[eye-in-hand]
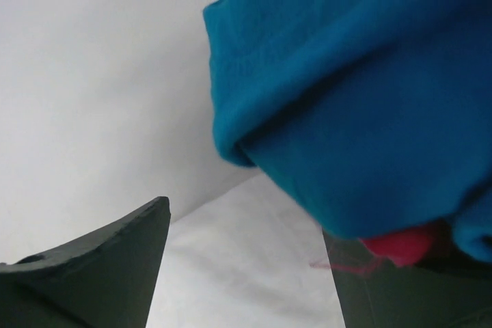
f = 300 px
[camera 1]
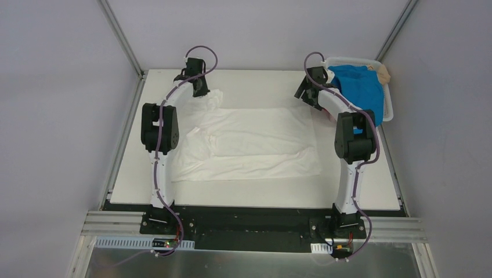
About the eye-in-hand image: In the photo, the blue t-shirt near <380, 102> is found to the right of the gripper.
